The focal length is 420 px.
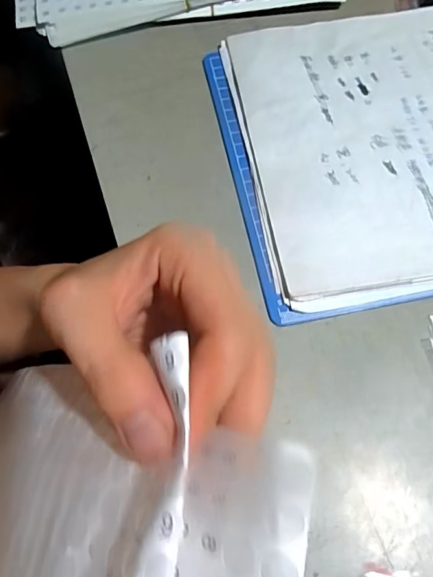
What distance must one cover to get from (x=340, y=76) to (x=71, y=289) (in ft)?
0.83

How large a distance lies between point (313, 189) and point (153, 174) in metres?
0.10

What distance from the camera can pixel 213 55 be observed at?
0.31 meters

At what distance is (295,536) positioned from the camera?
112mm

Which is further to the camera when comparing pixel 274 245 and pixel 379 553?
pixel 274 245

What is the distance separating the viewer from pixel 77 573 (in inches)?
5.52

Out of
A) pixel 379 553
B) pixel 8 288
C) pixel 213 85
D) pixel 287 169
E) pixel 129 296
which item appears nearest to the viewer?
pixel 129 296

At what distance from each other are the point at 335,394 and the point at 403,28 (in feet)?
0.89

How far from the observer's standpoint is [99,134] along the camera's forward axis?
283 mm

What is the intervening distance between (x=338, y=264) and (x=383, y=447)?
0.323ft

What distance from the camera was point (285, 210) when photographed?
10.15 inches

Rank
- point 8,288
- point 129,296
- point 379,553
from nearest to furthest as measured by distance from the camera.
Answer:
point 129,296
point 379,553
point 8,288

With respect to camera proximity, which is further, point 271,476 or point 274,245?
point 274,245

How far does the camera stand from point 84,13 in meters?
0.31

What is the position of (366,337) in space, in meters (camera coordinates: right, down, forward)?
(0.082, 0.027, 0.236)

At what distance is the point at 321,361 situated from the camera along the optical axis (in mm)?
231

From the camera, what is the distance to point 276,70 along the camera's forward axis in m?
0.30

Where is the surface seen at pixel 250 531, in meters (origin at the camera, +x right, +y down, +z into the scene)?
(0.009, 0.066, 0.116)

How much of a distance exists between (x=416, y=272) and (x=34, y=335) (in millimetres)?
225

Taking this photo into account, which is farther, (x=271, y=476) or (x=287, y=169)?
(x=287, y=169)

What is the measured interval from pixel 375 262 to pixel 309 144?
9.1 cm

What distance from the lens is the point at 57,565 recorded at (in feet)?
0.48

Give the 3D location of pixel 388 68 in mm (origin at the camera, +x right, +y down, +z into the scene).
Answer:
(118, -154, 303)
